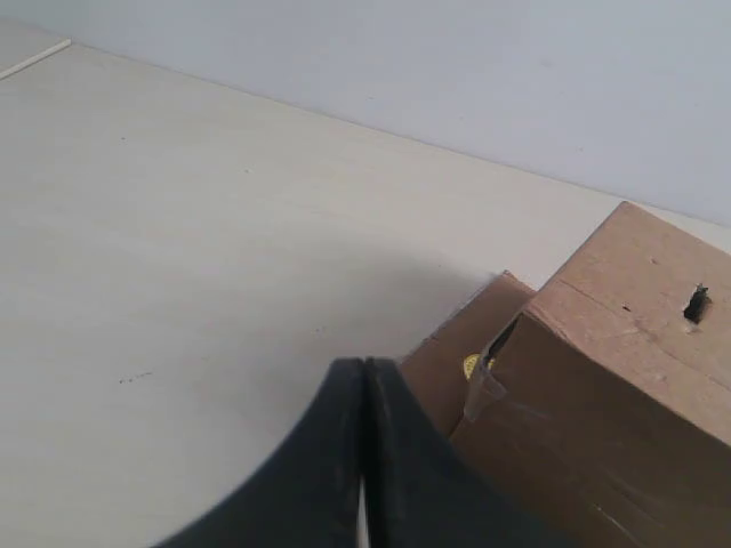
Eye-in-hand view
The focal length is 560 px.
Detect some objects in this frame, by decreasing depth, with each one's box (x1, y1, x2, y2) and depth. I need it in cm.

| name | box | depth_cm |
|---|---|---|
| yellow round object | [463, 354, 480, 380] | 37.9 |
| small black object | [683, 284, 709, 324] | 32.3 |
| brown cardboard box | [411, 203, 731, 548] | 25.8 |

